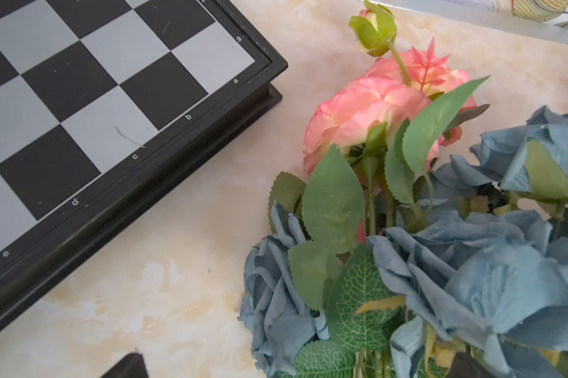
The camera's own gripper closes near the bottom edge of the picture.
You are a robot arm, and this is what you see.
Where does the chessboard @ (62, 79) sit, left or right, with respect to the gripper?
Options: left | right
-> left
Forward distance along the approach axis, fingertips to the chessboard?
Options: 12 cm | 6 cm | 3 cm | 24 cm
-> 12 cm
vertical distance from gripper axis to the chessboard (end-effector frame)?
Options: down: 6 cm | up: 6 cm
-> up: 6 cm
